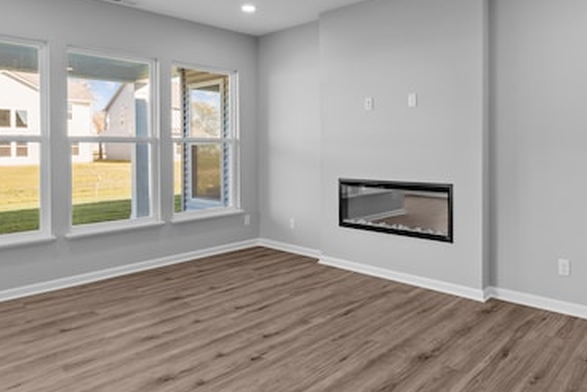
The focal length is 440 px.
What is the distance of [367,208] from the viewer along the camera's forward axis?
4.62m

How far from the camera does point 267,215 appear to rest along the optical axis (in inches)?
238

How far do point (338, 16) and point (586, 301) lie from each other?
3533 mm

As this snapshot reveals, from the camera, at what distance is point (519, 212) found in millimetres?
3533

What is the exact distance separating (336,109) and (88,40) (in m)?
2.60

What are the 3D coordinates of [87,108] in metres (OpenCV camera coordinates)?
(-2.08, -0.93, 4.72)

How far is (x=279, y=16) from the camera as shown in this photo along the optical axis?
497cm

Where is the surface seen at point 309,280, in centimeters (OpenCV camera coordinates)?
(18, 81, 448)

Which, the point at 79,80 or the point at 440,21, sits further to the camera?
the point at 79,80

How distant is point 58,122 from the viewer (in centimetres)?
437

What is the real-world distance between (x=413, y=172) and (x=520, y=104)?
1.13 m

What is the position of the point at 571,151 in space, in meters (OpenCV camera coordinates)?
(2.14, -0.34, 3.17)

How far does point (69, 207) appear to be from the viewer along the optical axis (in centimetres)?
451

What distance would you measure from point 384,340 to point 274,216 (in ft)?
10.2

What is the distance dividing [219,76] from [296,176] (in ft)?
5.60

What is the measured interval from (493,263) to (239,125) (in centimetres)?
357

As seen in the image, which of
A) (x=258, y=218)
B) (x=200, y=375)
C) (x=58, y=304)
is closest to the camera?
(x=200, y=375)

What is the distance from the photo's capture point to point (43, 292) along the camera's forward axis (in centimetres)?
444

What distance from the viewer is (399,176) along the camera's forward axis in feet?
13.9

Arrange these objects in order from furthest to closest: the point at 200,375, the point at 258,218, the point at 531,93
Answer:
the point at 258,218 → the point at 531,93 → the point at 200,375

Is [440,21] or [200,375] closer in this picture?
[200,375]

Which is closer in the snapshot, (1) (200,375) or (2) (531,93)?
(1) (200,375)

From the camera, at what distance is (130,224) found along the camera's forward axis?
4973 millimetres
